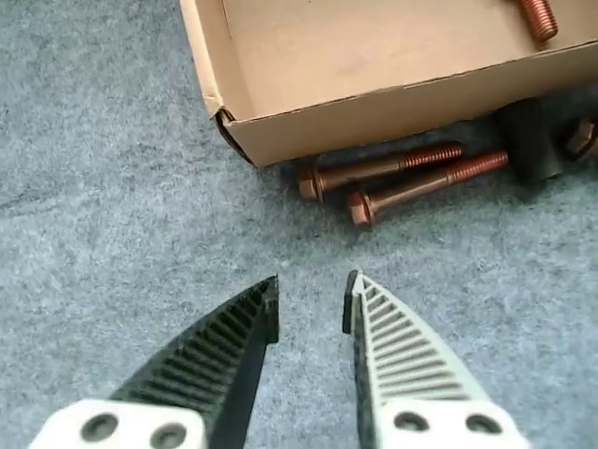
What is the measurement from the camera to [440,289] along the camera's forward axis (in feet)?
0.573

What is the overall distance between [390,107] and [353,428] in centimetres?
12.7

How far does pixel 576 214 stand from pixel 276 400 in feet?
0.479

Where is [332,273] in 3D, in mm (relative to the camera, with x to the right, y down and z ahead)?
(17, 23, 176)

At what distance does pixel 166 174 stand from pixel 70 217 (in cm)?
4.5

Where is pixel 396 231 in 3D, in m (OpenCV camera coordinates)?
(0.043, 0.005, 0.176)

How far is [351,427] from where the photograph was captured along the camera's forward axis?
174 mm

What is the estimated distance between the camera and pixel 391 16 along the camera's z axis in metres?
0.177

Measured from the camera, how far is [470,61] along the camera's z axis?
0.177 metres

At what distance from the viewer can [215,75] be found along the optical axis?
12.4 centimetres

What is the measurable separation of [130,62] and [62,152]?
0.162 feet

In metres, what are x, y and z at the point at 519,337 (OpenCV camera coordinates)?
(0.093, 0.048, 0.174)

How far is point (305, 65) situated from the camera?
17.9 cm

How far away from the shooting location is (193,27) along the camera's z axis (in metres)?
0.123

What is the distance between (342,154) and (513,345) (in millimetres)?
105

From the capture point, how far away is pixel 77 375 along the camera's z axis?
0.178 m

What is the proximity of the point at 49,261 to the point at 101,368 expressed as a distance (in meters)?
0.050

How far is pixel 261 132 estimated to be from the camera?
0.134 m
